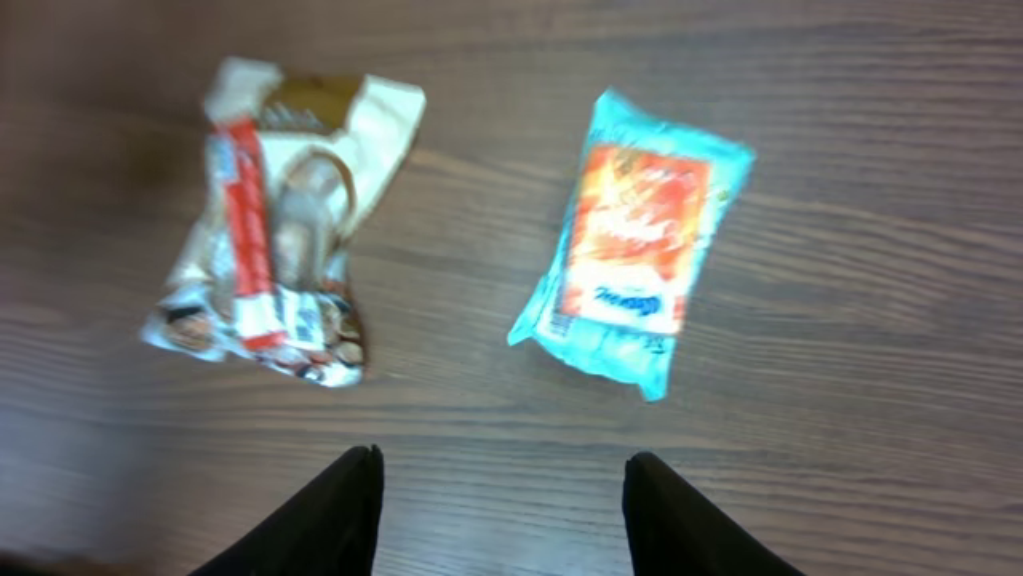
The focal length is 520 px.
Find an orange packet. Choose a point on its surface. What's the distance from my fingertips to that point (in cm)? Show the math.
Where the fingertips would meet: at (506, 476), depth ≈ 9.5 cm
Orange packet: at (641, 200), depth ≈ 21.9 cm
Ahead = object depth - fingertip depth = 21.9 - 9.5 = 12.4 cm
Right of the fingertips ≈ 5.7 cm
Down from the fingertips ≈ -7.1 cm
Total distance = sqrt(ahead^2 + right^2 + down^2) = sqrt(12.4^2 + 5.7^2 + (-7.1)^2) = 15.4 cm
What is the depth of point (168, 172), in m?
0.398
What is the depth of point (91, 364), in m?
0.406
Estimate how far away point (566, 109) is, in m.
0.355
